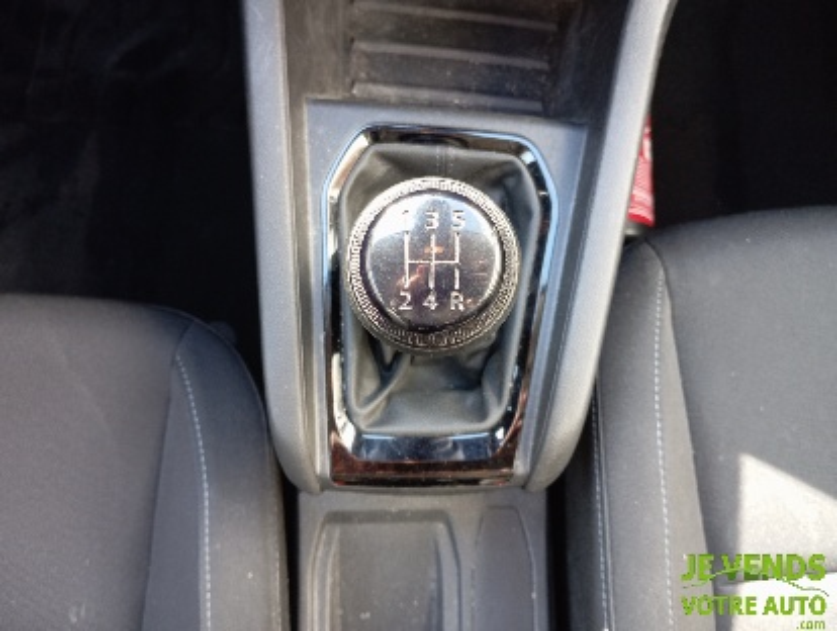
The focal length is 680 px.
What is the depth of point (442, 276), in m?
0.225
